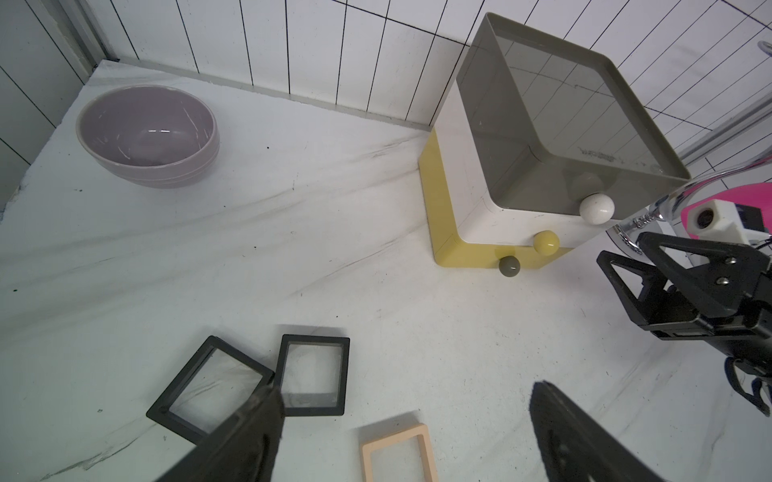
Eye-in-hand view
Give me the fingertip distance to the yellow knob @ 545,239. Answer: 0.291 meters.
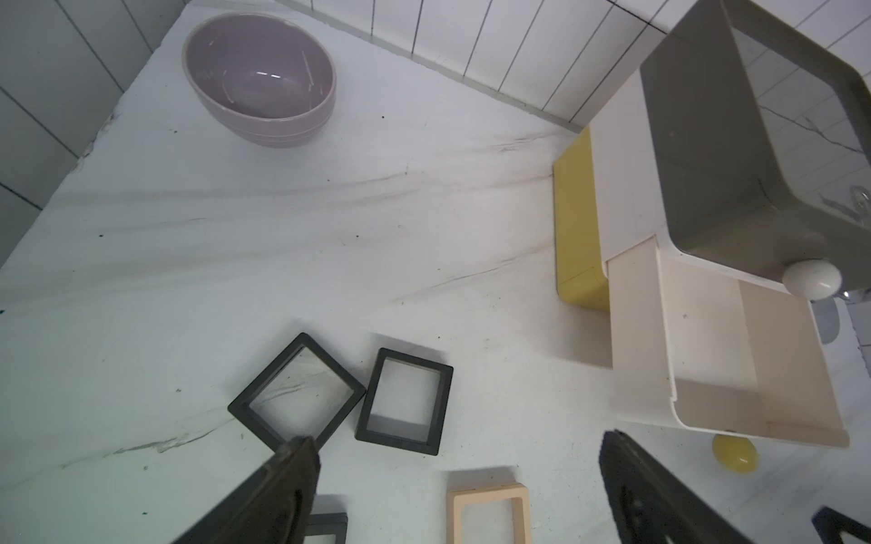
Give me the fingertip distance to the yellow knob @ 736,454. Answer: 0.419 meters.
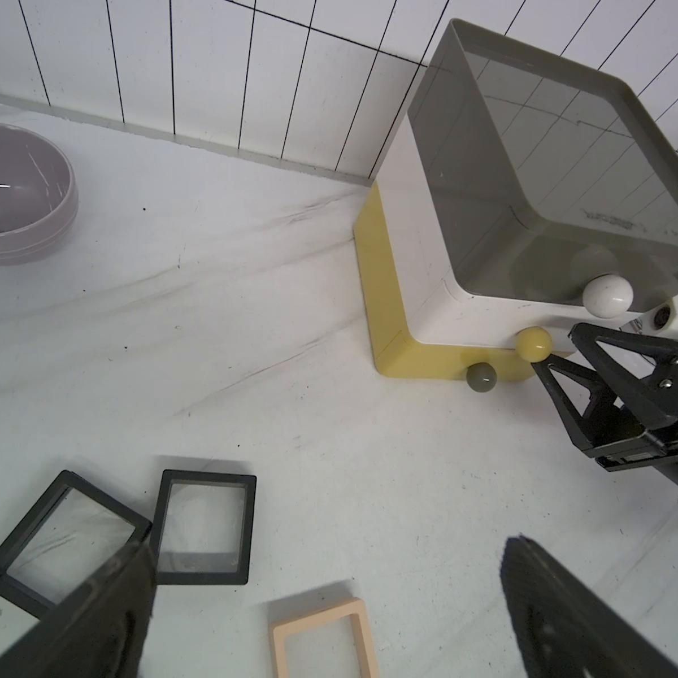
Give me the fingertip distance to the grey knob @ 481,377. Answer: 0.319 meters.
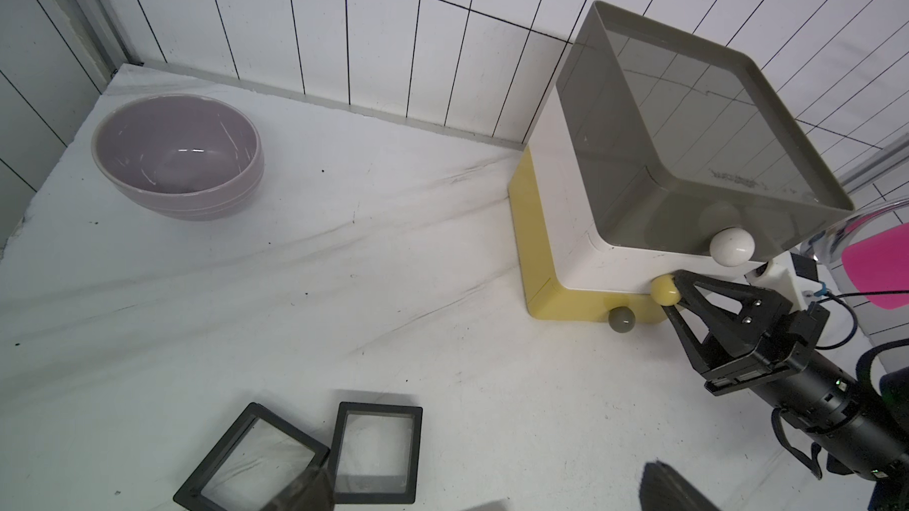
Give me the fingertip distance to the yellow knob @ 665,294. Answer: 0.281 meters.
